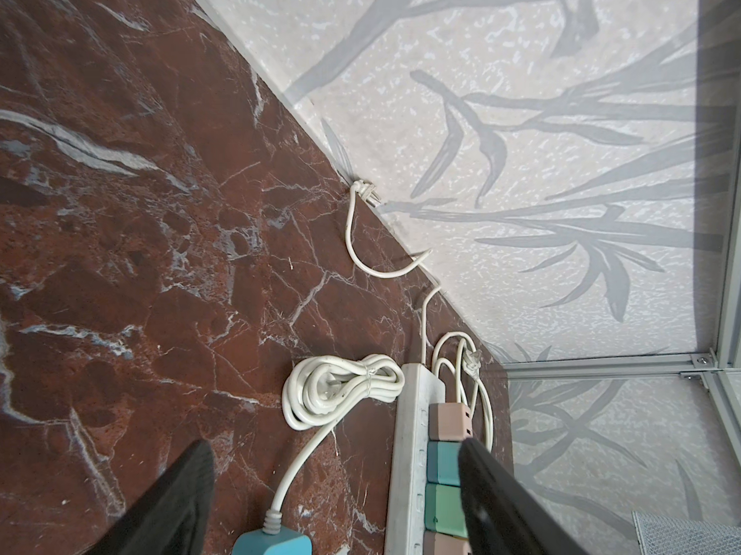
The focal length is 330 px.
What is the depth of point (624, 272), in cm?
54.1
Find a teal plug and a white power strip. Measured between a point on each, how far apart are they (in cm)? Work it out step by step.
Teal plug: pixel (286, 546), depth ≈ 23.3 cm
White power strip: pixel (422, 391), depth ≈ 41.9 cm
Offset in the image plane ≈ 14.7 cm
Depth offset = 41.9 - 23.3 = 18.6 cm
Straight-line distance = √(offset in the image plane² + depth offset²) = √(14.7² + 18.6²) = 23.7 cm
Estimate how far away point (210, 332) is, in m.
0.254
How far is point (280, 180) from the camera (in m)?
0.347
